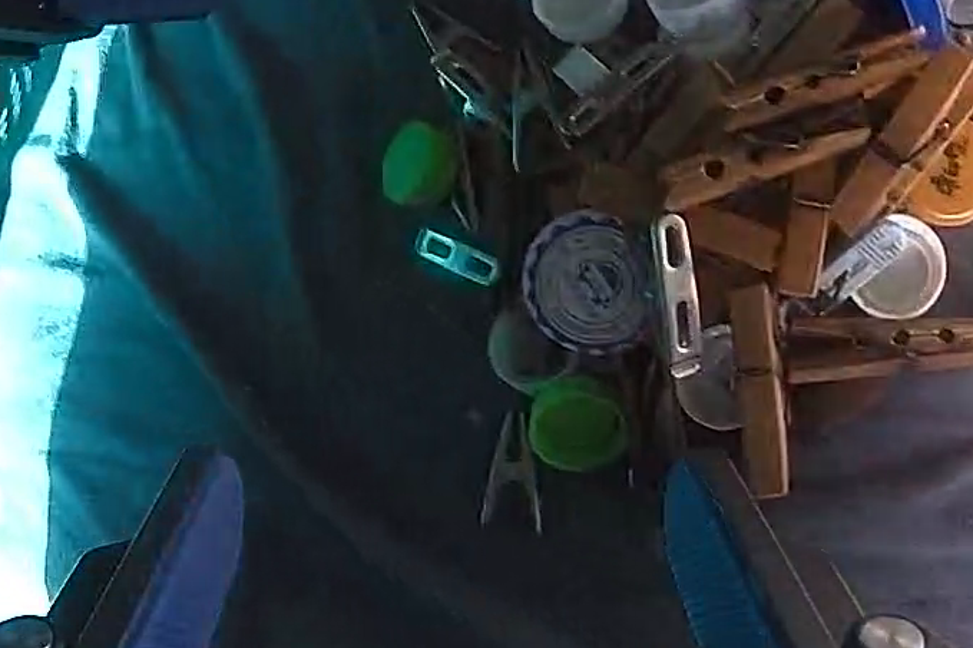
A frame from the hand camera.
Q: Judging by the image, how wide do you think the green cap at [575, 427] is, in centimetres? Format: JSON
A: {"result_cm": 2.9}
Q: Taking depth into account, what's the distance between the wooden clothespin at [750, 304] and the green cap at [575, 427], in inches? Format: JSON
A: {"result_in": 2.5}
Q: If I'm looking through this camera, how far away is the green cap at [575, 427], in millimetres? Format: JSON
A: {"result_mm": 249}
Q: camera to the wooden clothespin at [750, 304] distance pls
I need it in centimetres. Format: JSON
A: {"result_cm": 22.1}
